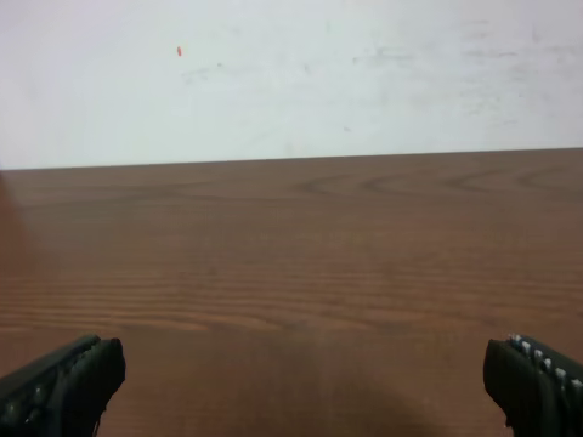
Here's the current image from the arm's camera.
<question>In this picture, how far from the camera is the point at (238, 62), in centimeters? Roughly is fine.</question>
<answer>Around 55cm</answer>
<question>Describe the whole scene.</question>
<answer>A brown surface with visible wood grain fills most of the view, and nothing is resting on it. Behind it is a white surface with faint scuffs and a small orange-red mark near the upper left. Dark gripper fingers reach in from the bottom left and bottom right.</answer>
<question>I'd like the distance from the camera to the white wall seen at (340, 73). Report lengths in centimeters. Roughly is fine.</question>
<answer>Around 55cm</answer>
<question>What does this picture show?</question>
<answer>It shows a bare brown wood-grain surface in front of a scuffed white surface, with two dark gripper fingers at the lower corners.</answer>
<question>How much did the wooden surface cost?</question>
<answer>The photo can't show what it cost.</answer>
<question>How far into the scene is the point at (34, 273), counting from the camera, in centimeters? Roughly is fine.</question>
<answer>Around 42cm</answer>
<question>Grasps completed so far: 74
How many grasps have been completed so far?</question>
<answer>74 grasps</answer>
